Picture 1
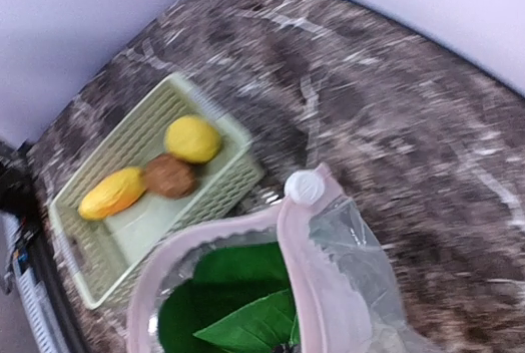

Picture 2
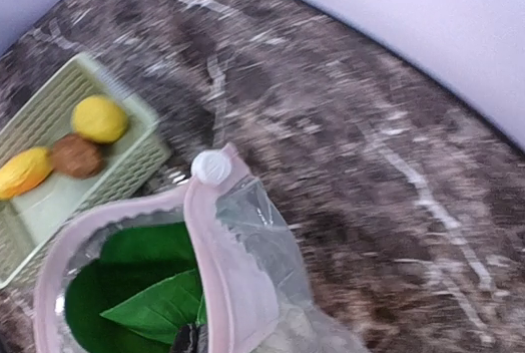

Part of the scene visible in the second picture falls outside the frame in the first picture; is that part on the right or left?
right
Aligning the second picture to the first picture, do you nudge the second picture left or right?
right
